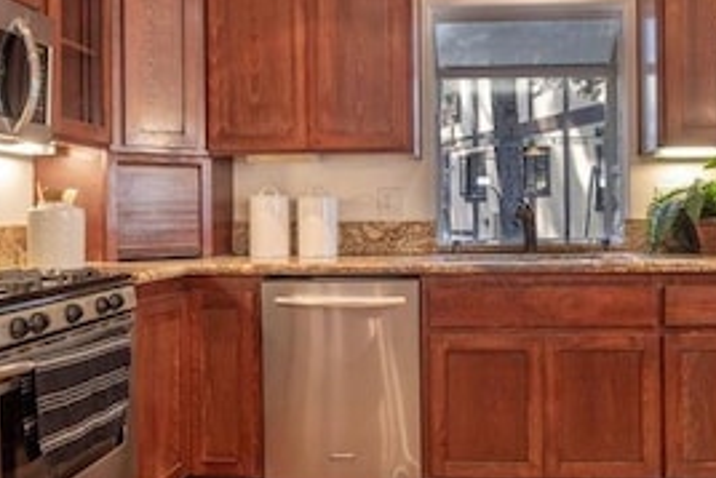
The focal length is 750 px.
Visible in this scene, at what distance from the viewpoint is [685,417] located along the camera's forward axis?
2.68 m

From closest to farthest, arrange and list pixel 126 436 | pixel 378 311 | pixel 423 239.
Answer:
pixel 126 436, pixel 378 311, pixel 423 239

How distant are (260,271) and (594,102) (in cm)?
178

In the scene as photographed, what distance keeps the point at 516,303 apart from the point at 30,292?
1.62 meters

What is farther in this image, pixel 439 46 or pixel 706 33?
pixel 439 46

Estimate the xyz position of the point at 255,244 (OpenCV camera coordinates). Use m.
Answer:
(-0.42, 0.02, 3.36)

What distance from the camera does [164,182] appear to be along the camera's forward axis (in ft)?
10.8

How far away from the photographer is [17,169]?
118 inches

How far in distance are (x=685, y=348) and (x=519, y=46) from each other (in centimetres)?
166

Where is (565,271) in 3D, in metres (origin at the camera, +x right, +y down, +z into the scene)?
(0.79, 0.12, 2.74)

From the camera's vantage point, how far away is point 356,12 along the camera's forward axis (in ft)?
10.5

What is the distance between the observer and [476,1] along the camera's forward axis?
11.4 feet

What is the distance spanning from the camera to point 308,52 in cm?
323

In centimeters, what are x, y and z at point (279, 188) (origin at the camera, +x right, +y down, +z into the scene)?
(-34, -24, 360)

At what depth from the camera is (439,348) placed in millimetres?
2830

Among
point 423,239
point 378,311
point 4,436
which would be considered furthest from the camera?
point 423,239

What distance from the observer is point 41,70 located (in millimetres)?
2521

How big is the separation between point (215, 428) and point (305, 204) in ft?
3.32

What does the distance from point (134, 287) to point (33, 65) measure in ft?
2.43

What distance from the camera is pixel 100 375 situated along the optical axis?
7.23ft

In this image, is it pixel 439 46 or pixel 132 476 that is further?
pixel 439 46

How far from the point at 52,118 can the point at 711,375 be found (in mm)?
2503

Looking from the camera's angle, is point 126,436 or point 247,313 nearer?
point 126,436
